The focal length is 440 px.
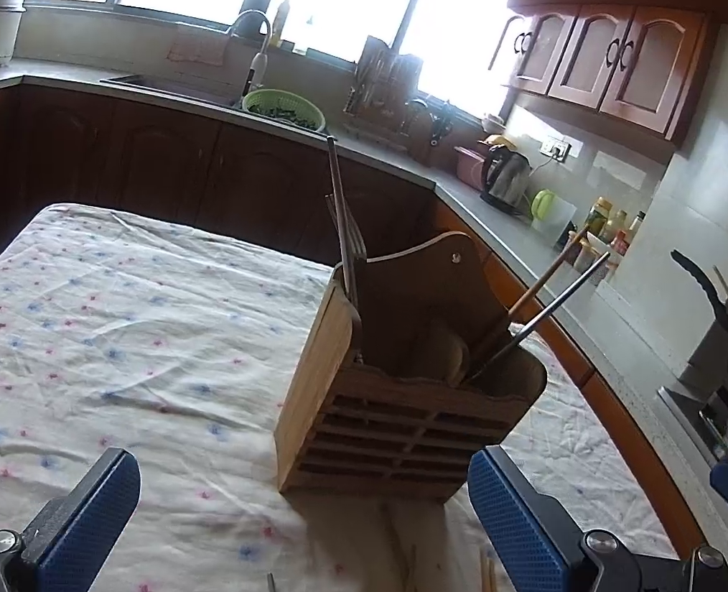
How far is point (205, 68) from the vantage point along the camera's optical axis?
5.129ft

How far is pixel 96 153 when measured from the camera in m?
1.159

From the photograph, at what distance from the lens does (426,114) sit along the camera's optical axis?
5.506 feet

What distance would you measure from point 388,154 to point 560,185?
0.710 m

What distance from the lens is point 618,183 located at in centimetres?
133.4

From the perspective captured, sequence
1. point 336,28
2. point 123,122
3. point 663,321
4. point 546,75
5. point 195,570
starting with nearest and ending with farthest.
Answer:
point 195,570 → point 663,321 → point 123,122 → point 546,75 → point 336,28

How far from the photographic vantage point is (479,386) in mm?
309

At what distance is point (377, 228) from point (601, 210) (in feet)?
2.552

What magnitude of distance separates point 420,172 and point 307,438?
136.6 centimetres

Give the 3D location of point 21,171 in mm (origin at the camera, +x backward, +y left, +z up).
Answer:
(-1102, 1107, 445)

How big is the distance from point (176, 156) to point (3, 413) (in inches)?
46.83

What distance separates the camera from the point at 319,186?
4.513 ft

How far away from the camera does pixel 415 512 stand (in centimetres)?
30.4

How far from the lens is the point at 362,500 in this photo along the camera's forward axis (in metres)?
0.295

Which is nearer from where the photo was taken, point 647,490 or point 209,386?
point 209,386

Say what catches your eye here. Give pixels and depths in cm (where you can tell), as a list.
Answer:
- cloth-covered counter (92, 345): 30.3 cm
- wooden chopstick (539, 280)
- wooden utensil holder (397, 389): 24.3 cm
- fork (350, 259): 25.0 cm

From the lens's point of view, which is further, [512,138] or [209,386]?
[512,138]

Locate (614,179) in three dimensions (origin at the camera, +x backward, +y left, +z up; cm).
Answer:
(-135.7, -89.7, 41.9)
